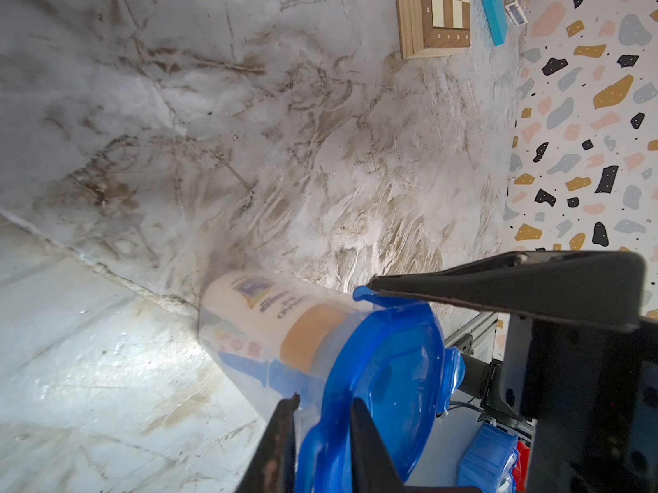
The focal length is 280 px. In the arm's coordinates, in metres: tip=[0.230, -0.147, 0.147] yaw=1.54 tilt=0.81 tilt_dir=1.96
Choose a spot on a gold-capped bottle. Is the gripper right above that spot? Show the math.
Gold-capped bottle: at (276, 307)
Going straight down, the gripper lands at: (325, 412)
Error right in the image ≈ 0.016 m (measured parallel to the ground, though from here the point appears left of the landing spot)
Error up in the image ≈ 0.018 m
Image right, in the arm's axes = (cos(yaw), sin(yaw)) = (cos(1.54), sin(1.54)) = (0.031, 1.000)
Image up, in the arm's axes = (-sin(yaw), cos(yaw)) = (-1.000, 0.031)
Move = error right · image right + error up · image up = 0.016 · (0.031, 1.000) + 0.018 · (-1.000, 0.031) = (-0.018, 0.017) m
Goal = tip + move = (0.230, -0.147) + (-0.018, 0.017) = (0.212, -0.130) m
Length of the move = √((-0.018)² + 0.017²) = 0.025 m
Lined up (within 0.02 m)? 0.025 ≥ 0.02, so no
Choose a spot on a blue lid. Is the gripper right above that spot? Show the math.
Blue lid: at (388, 375)
Going straight down, the gripper lands at: (325, 412)
Error right in the image ≈ 0.033 m
Error up in the image ≈ 0.000 m
Image right, in the arm's axes = (cos(yaw), sin(yaw)) = (cos(1.54), sin(1.54)) = (0.031, 1.000)
Image up, in the arm's axes = (-sin(yaw), cos(yaw)) = (-1.000, 0.031)
Move = error right · image right + error up · image up = 0.033 · (0.031, 1.000) + 0.000 · (-1.000, 0.031) = (0.001, 0.033) m
Goal = tip + move = (0.230, -0.147) + (0.001, 0.033) = (0.231, -0.114) m
Length of the move = √(0.001² + 0.033²) = 0.033 m
Lined up (within 0.02 m)? 0.033 ≥ 0.02, so no
